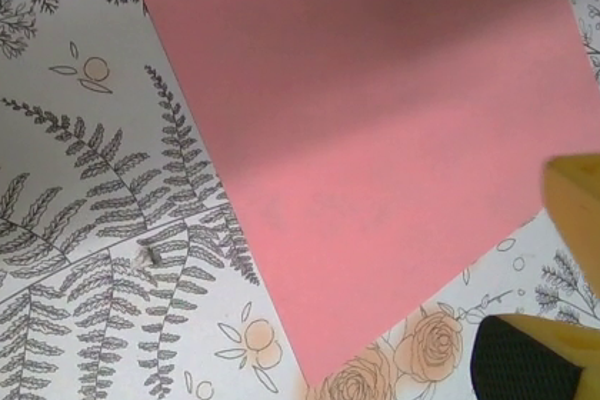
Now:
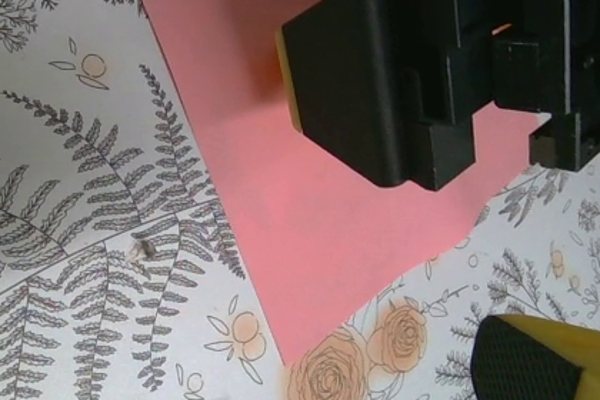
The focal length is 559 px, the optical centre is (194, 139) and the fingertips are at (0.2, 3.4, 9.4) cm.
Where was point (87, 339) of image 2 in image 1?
[92, 346]
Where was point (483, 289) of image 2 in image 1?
[530, 294]
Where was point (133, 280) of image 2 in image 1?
[139, 287]
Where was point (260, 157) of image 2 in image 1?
[276, 159]
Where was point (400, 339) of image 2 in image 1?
[432, 347]
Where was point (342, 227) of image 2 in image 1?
[368, 231]
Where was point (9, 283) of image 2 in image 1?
[11, 291]
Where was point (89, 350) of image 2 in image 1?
[93, 358]
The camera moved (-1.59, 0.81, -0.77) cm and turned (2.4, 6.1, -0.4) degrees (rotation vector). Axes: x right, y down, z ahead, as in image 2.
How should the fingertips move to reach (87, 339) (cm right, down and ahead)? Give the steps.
Same point in image 1: (92, 346)
Lens distortion: small
Corrected for the turn = (92, 346) rotated by (-2.4, -6.1, 0.4) degrees = (25, 378)
Parallax in x = 25 - 87 = -62 px
Pixels from centre = 25 - 194 = -169 px
Depth = (focal length * move right - pixels from centre * move ahead) / parallax = (559 * (-1.59) - (-169) * (-0.77)) / (-62) = (-888.81 - 130.13) / (-62) = -1018.94 / (-62) = 16.4 cm
Right of the camera = (x - centre x) * depth / focal length = (87 - 194) * 16.4 / 559 = -3.1 cm
Down from the camera = (y - centre y) * depth / focal length = (339 - 139) * 16.4 / 559 = 5.9 cm
Offset = (right, down, depth) - fingertips = (-3.1, 5.9, 16.4) - (0.2, 3.4, 9.4) = (-3.3, 2.5, 7.0) cm
Between the fingers? no
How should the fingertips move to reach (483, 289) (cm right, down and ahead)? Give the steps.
Same point in image 1: (530, 294)
Lens distortion: small
Corrected for the turn = (530, 294) rotated by (-2.4, -6.1, 0.4) degrees = (456, 312)
Parallax in x = 456 - 483 = -27 px
Pixels from centre = 456 - 194 = 262 px
Depth = (focal length * move right - pixels from centre * move ahead) / parallax = (559 * (-1.59) - 262 * (-0.77)) / (-27) = (-888.81 - (-201.74)) / (-27) = -687.07 / (-27) = 25.4 cm
Right of the camera ~ 13.3 cm
Down from the camera ~ 6.9 cm
Offset = (right, down, depth) - fingertips = (13.3, 6.9, 25.4) - (0.2, 3.4, 9.4) = (13.1, 3.5, 16.0) cm
Between the fingers? no
